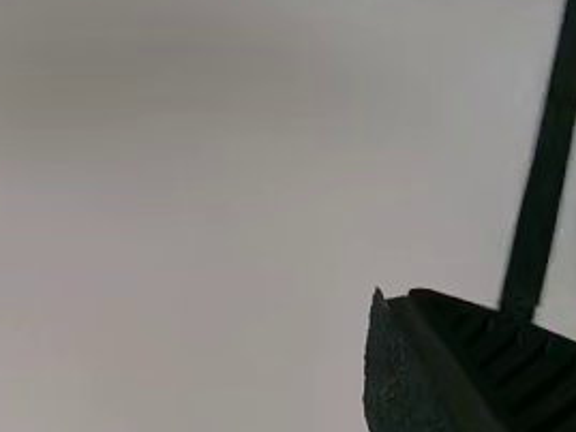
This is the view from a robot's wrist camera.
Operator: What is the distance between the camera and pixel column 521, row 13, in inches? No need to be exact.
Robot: 18 inches
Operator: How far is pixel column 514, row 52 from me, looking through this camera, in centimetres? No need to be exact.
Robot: 44 centimetres
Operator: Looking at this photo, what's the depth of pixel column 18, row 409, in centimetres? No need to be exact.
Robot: 34 centimetres
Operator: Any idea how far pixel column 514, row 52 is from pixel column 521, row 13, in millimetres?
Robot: 22 millimetres
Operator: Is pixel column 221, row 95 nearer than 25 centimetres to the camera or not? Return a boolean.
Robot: False
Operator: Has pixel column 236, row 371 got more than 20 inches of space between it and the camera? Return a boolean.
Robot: False
